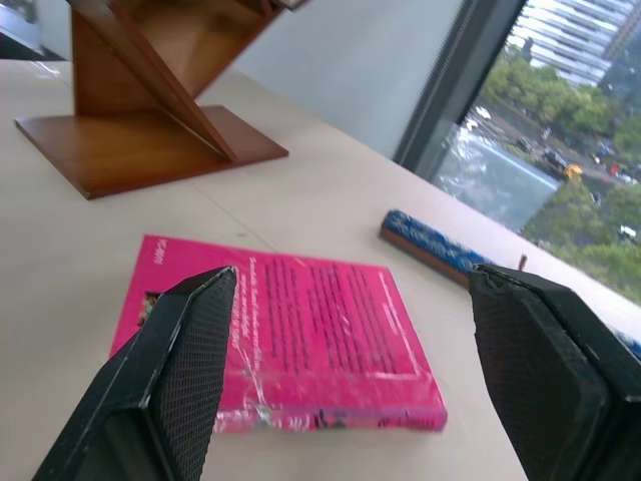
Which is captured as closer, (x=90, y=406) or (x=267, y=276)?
(x=90, y=406)

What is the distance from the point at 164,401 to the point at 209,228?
0.33m

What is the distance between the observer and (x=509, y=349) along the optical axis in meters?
0.08

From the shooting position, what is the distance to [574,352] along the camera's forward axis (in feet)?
0.21

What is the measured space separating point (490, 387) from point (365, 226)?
14.86 inches

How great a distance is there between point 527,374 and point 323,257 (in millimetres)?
317

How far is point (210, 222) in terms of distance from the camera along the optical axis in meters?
0.38

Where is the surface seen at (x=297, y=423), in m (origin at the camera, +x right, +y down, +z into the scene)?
(-0.010, 0.109, 0.231)

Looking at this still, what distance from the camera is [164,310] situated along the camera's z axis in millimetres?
74

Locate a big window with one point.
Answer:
(542, 130)

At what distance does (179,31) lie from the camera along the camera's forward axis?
0.41 meters

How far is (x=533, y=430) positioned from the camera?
70mm

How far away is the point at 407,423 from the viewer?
0.26 meters

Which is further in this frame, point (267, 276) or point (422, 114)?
point (422, 114)

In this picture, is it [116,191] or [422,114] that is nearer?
[116,191]

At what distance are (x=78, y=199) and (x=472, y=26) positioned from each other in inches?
29.69

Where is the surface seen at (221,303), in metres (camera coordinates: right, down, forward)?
(-0.022, 0.015, 0.094)

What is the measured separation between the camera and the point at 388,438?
9.84 inches
